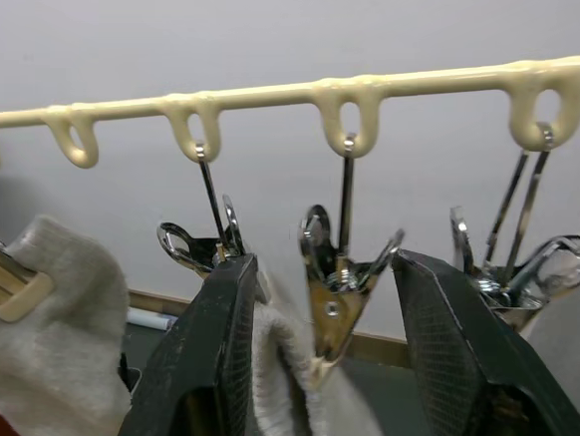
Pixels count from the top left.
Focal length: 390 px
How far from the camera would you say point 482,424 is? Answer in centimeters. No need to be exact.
approximately 6 cm

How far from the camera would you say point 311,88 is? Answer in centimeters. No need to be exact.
approximately 16 cm

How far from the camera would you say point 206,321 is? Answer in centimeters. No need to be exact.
approximately 7 cm

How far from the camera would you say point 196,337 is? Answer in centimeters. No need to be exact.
approximately 7 cm

